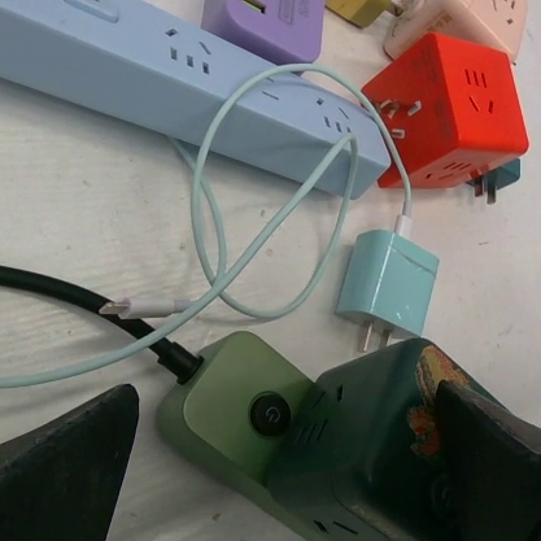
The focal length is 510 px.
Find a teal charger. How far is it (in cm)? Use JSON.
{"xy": [388, 286], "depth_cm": 23.6}
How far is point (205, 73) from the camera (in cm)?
19.3
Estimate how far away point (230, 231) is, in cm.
22.7
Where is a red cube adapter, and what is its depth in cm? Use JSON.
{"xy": [449, 110], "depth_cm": 23.7}
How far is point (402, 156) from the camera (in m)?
0.27
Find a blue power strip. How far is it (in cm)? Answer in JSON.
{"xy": [151, 65], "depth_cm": 17.5}
